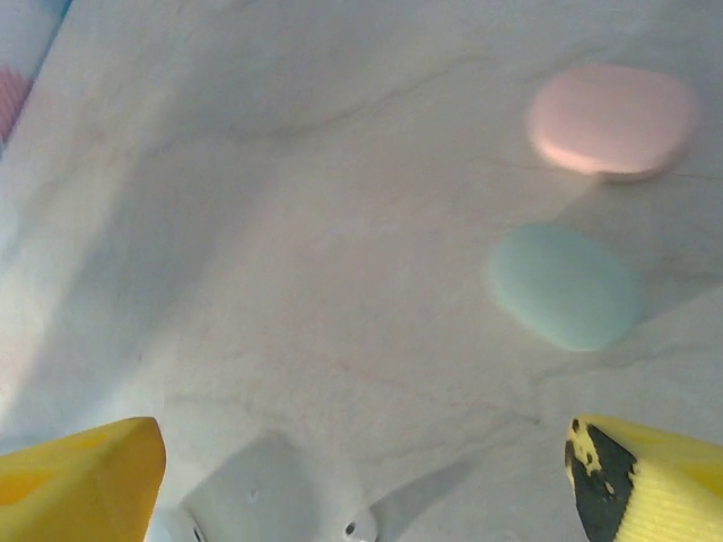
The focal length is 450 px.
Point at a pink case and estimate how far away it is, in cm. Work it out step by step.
Position in the image: (610, 119)
Endpoints: (601, 175), (622, 67)
Size in the image = sqrt((622 - 601)^2 + (175 - 67)^2) = 110 px
Actual size: about 4.4 cm
Distance = focal length * actual size / size in the image = 450 * 4.4 / 110 = 18.0 cm
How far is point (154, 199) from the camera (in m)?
0.352
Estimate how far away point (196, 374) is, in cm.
28.9
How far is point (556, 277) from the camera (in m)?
0.173
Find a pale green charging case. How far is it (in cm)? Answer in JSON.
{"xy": [565, 286], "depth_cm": 17.0}
